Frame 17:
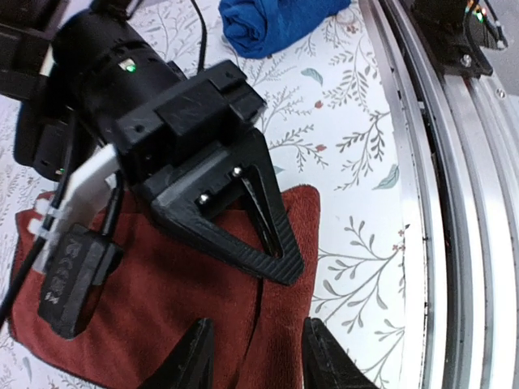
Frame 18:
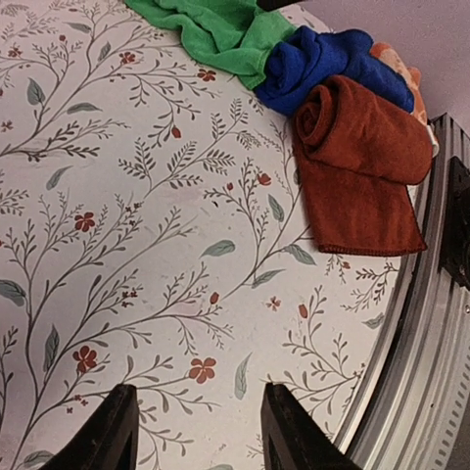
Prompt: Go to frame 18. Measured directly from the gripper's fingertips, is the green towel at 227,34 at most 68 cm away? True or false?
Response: True

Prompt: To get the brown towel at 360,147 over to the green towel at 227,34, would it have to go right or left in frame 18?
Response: left

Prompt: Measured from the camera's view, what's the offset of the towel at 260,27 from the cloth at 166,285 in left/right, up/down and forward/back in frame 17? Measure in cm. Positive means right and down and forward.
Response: (6.3, -21.6, 6.1)

